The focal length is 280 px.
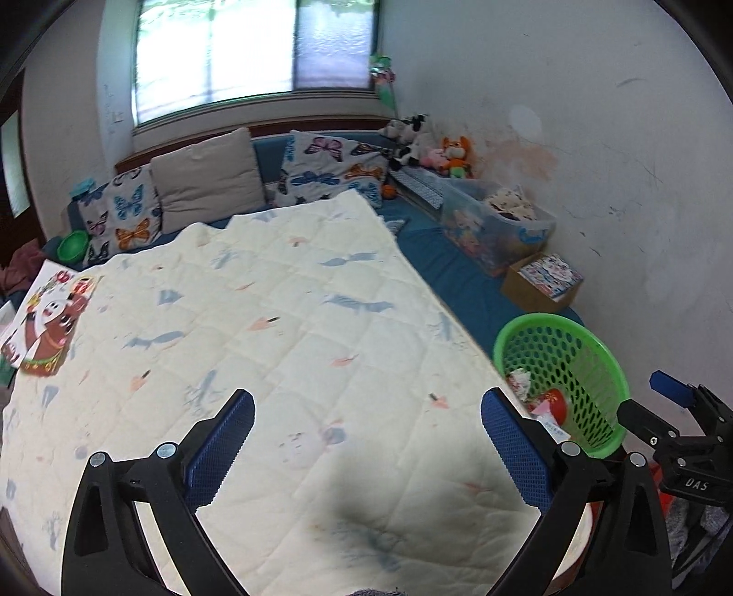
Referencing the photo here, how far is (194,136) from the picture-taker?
1511 mm

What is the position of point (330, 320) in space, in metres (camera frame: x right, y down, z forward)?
(-0.043, 0.011, 0.343)

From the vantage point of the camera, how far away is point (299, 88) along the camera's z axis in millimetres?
1718

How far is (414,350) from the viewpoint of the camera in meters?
0.314

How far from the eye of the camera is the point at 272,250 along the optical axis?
458 mm

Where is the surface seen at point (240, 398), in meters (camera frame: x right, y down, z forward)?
(-0.049, 0.034, 0.099)

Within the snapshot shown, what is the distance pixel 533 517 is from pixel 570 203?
104.8 cm

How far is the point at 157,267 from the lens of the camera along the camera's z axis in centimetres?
41.5

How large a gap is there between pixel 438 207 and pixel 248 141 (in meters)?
1.055

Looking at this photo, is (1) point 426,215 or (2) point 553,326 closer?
(2) point 553,326

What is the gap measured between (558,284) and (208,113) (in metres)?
2.464

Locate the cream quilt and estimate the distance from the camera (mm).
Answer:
[257, 348], 305 mm

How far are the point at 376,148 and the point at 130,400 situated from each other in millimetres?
1653

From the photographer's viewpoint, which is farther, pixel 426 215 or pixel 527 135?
pixel 426 215

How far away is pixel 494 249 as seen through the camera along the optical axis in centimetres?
91.3

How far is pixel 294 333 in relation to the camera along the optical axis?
326 mm

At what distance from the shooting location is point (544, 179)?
866 millimetres

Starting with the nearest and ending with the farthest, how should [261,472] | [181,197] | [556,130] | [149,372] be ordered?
1. [261,472]
2. [149,372]
3. [556,130]
4. [181,197]
